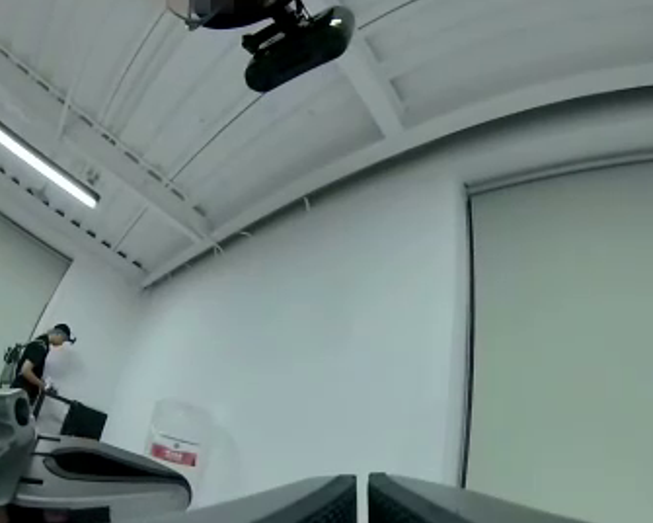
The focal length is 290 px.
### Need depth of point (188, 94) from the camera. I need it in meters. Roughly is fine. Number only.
1.67

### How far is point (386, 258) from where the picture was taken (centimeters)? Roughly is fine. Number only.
121

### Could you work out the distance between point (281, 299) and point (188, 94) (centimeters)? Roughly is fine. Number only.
135

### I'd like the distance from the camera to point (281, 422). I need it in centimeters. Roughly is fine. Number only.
100

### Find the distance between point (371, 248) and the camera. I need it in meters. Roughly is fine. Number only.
1.32

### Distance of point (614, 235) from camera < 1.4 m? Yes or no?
Yes

